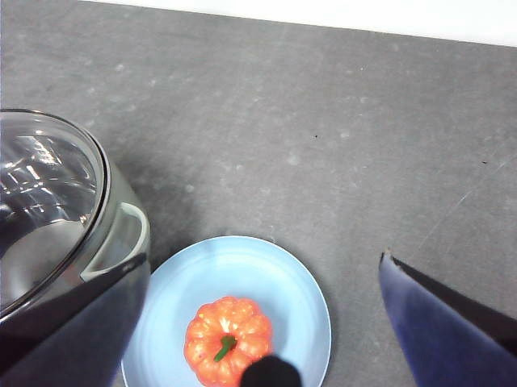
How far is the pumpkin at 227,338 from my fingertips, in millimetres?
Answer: Distance from the claw tips to the pumpkin at 227,338 is estimated at 204 mm.
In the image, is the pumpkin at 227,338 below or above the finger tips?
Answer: The pumpkin at 227,338 appears below the finger tips in the image.
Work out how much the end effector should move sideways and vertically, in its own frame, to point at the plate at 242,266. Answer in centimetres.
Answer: Aligning the claw with the plate at 242,266 in the gripper's own frame takes 2.4 cm to the left and 15.1 cm down.
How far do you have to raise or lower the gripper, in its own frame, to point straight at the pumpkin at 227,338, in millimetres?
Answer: The up/down move of the end effector in its own frame that lines it up with the pumpkin at 227,338 is 155 mm down.
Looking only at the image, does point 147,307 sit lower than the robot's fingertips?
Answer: Yes.
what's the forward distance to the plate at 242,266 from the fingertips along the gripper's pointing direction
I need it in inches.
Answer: The gripper's remaining advance to be level with the plate at 242,266 is 9.1 in.
